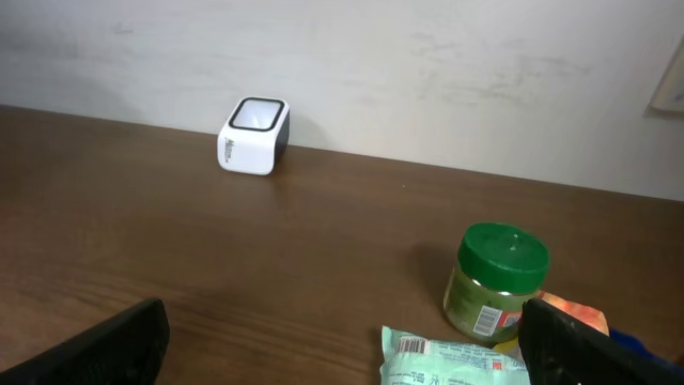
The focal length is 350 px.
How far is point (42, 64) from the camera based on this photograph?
0.687 meters

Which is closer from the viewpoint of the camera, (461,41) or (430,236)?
(430,236)

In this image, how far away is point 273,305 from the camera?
1.039ft

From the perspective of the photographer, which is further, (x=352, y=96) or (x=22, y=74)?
(x=22, y=74)

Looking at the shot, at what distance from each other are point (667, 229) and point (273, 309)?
55.4cm

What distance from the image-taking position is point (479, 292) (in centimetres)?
27.0

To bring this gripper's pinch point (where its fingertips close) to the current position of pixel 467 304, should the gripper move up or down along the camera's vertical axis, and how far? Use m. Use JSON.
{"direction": "down", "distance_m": 0.057}

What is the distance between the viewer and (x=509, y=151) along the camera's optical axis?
0.581 metres

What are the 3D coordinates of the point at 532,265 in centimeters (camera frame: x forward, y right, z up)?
(25.7, 14.5, -5.6)

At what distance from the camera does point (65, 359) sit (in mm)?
63

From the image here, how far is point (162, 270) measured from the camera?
0.347 meters

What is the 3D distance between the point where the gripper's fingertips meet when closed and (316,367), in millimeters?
200

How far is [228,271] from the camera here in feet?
1.154

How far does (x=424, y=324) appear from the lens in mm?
309

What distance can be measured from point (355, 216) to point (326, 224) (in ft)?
0.140

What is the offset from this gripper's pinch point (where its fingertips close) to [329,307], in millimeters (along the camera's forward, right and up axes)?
(225, -8, -72)

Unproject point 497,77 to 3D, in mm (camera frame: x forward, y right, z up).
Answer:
(531, 244, 175)

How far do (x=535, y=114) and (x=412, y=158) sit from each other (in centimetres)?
20.6

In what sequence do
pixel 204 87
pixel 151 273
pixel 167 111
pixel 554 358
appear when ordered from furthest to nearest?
pixel 167 111
pixel 204 87
pixel 151 273
pixel 554 358

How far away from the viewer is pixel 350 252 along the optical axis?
390mm

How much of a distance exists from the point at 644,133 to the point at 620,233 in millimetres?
180

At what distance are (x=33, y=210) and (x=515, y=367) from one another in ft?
1.749

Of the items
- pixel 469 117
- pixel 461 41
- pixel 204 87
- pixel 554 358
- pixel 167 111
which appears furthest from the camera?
pixel 167 111

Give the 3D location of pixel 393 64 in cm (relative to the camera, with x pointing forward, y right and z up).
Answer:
(55.4, 8.8, 20.2)

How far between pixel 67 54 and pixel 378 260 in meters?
0.721

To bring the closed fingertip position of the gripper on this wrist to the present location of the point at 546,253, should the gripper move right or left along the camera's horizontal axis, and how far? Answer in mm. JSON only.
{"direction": "right", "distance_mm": 163}

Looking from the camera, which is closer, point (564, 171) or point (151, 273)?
point (151, 273)
